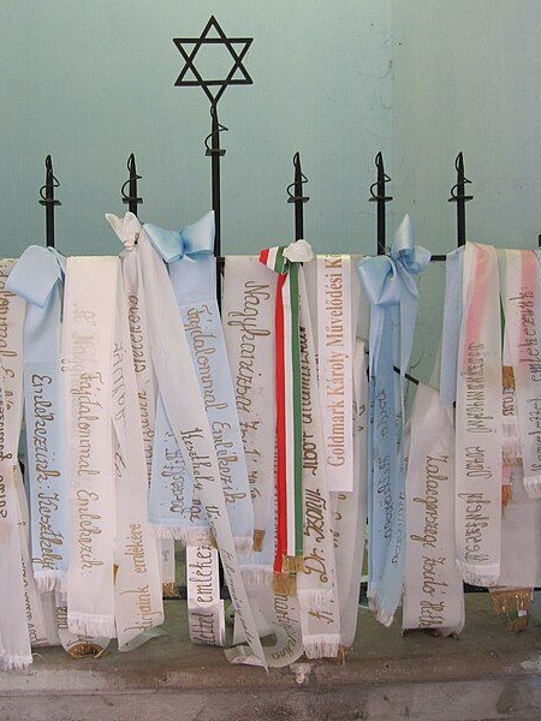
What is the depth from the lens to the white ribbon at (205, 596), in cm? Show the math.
Edges: (203, 546), (208, 645)
Physical size parallel to the image plane ~ 24.5 cm
Apparent size = sqrt((208 - 203)**2 + (645 - 546)**2) = 99 px
Focal length ~ 960 px
Depth = focal length * physical size / apparent size = 960 * 24.5 / 99 = 237.6 cm
